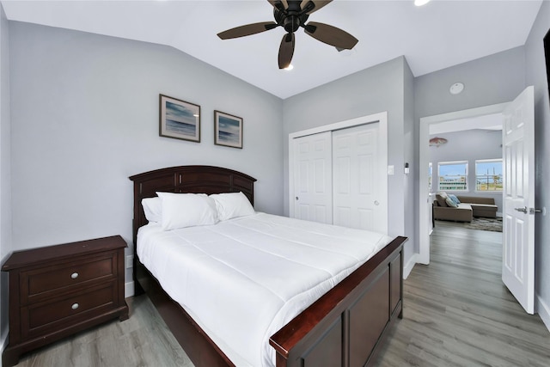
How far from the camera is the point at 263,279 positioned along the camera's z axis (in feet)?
3.43

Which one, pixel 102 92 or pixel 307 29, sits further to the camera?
pixel 102 92

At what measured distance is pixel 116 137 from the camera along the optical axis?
7.33ft

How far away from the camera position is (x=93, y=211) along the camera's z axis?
210 cm

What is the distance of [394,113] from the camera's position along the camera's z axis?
2771 millimetres

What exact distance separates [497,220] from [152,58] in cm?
918

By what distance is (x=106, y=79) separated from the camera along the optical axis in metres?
2.18

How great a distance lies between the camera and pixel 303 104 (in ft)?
12.6

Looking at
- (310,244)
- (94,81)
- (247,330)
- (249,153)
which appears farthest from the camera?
(249,153)

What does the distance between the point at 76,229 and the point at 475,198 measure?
1019 centimetres

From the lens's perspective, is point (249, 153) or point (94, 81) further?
point (249, 153)

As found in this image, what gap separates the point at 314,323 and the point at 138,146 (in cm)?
253

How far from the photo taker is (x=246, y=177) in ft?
11.3

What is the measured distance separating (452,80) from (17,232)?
5.19 metres

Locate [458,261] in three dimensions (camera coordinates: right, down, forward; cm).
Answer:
(284, 121, 323)

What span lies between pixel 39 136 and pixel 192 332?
2.13 m

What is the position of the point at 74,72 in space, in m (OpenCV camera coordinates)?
(-1.93, -1.06, 2.01)

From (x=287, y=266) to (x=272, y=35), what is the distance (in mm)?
2437

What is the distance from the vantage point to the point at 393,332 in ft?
5.83

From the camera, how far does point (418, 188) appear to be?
10.6 ft

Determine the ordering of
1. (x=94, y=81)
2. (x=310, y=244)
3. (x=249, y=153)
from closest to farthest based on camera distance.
(x=310, y=244), (x=94, y=81), (x=249, y=153)

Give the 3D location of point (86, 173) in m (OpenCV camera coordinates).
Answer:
(-1.86, -0.10, 2.06)

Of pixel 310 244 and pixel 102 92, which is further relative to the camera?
pixel 102 92
